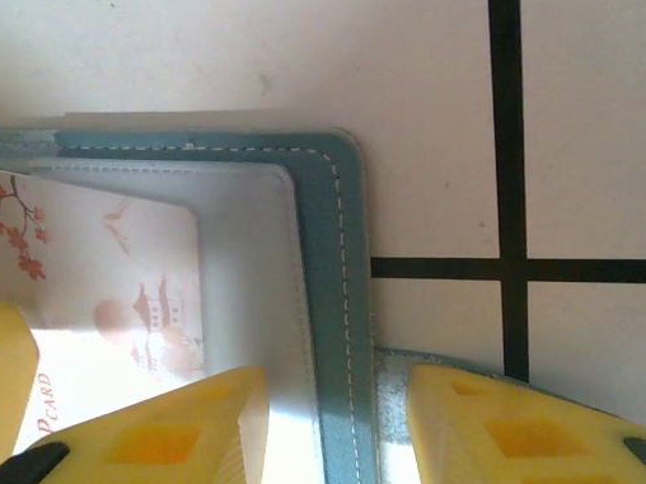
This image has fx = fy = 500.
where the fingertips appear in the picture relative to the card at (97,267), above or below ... Below
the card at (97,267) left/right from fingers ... Left by 4.7 cm
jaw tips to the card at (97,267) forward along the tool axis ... 1.4 cm
